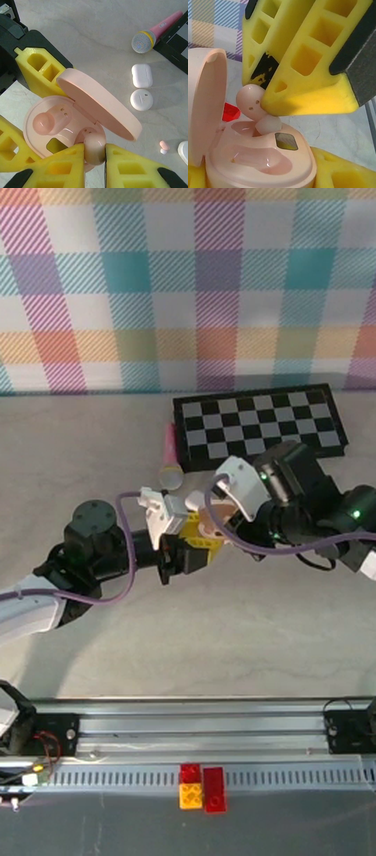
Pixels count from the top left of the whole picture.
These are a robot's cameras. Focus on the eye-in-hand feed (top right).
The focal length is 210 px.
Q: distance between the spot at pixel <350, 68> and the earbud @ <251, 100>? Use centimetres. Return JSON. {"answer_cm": 4.2}
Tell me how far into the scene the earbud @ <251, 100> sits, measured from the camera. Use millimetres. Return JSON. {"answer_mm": 88}
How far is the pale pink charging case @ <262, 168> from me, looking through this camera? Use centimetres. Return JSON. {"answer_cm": 6.9}
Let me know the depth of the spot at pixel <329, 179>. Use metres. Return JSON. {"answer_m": 0.065}
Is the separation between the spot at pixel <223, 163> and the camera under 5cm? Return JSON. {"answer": false}
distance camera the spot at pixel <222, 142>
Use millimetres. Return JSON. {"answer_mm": 76}
